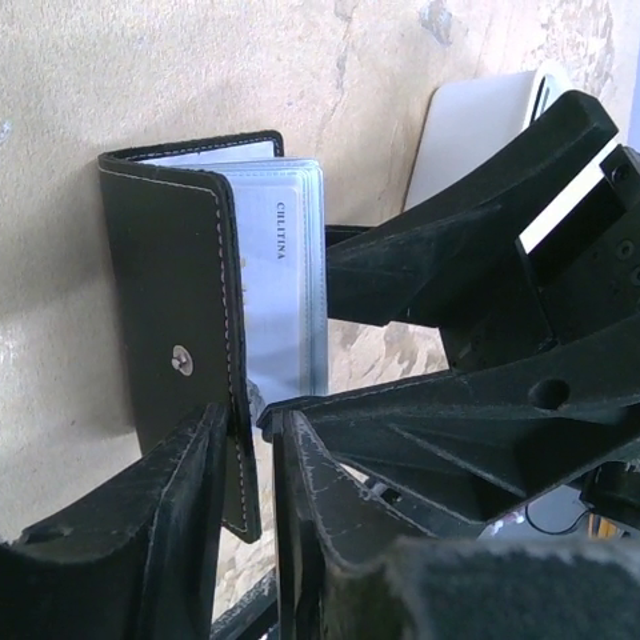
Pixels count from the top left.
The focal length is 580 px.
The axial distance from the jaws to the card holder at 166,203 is 4 centimeters.
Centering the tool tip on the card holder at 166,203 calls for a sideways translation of 2 centimeters to the left.
